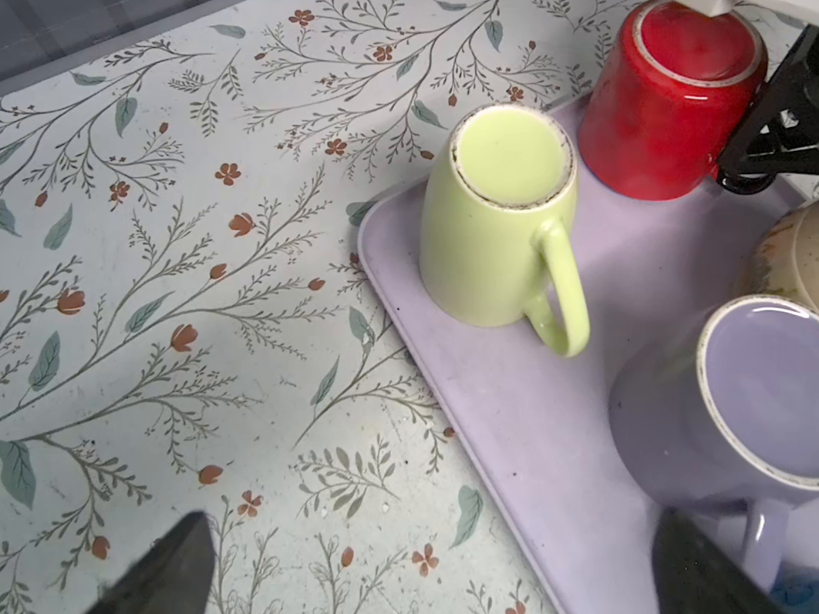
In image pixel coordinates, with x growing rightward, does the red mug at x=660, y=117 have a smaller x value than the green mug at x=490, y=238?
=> no
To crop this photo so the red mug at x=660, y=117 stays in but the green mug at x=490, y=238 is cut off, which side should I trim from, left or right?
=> left
